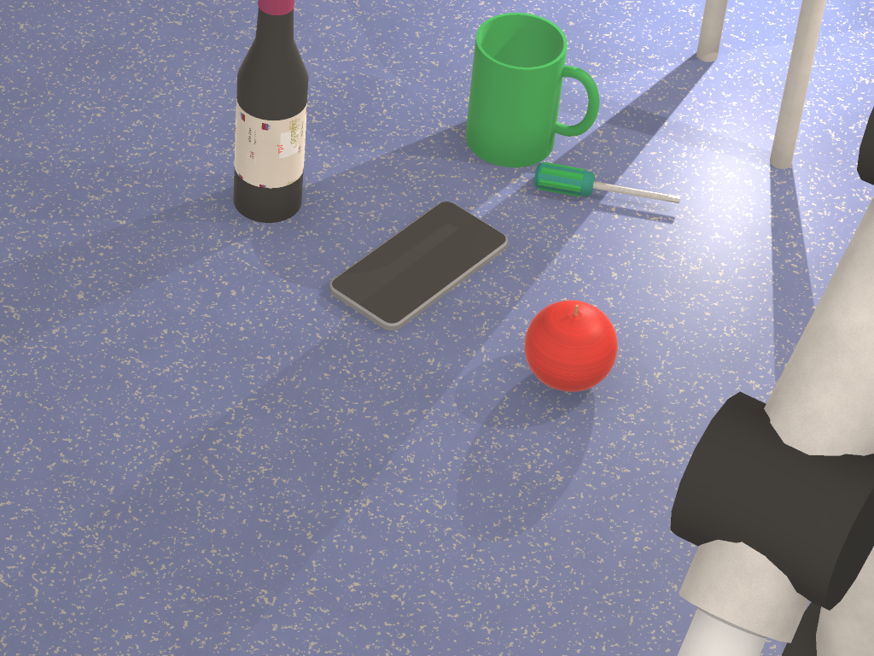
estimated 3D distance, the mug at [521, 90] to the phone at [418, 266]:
0.19 m
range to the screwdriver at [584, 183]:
2.48 m
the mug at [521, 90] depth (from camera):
2.46 m
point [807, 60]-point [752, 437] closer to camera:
point [752, 437]
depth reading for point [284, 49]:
2.33 m
